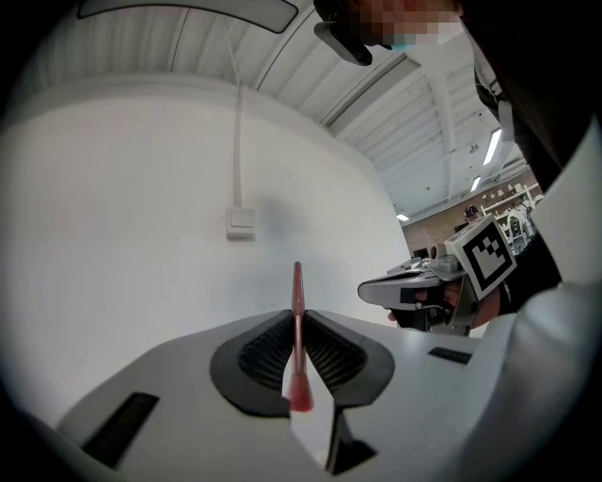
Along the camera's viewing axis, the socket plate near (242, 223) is 395 millimetres out.
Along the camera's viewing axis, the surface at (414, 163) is 2046 millimetres out.
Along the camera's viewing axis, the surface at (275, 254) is 475 millimetres out.
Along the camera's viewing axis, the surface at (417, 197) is 3418 millimetres out.
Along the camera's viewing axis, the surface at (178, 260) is 302 millimetres out.
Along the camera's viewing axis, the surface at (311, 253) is 573 millimetres out.
